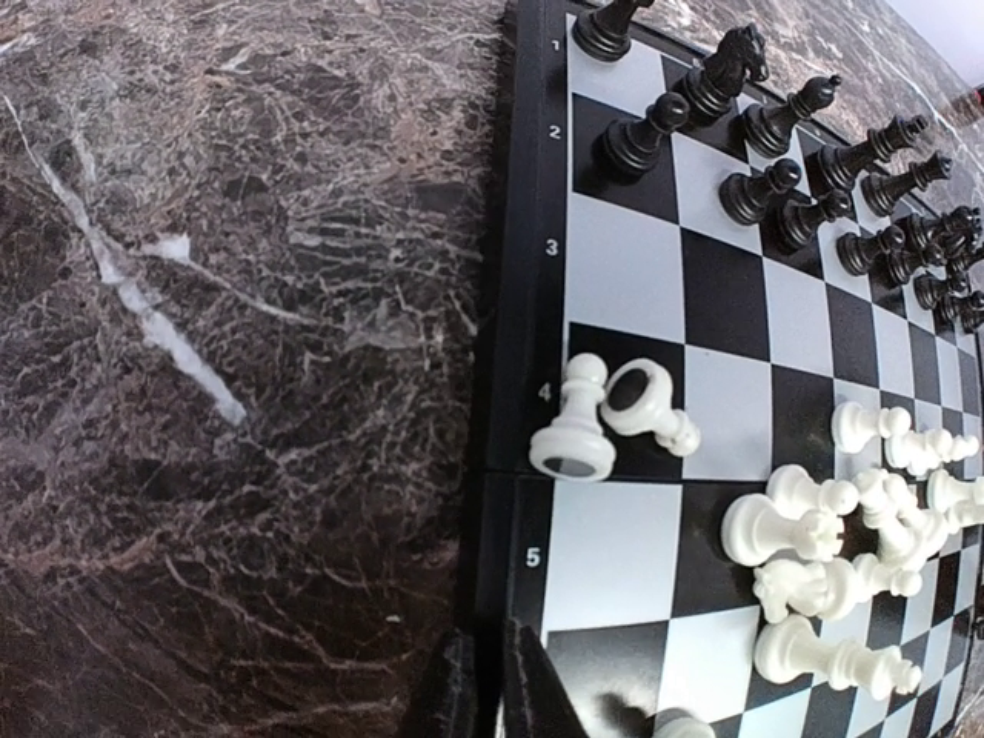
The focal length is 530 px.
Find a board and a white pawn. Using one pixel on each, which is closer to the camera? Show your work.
Board: at (623, 272), depth ≈ 12.5 cm
White pawn: at (572, 449), depth ≈ 9.9 cm
Depths: 9.9 < 12.5
Answer: white pawn
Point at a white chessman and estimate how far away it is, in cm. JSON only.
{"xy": [637, 408], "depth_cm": 10.9}
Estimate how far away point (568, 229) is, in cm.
12.3
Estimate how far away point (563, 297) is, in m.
0.118
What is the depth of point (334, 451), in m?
0.107
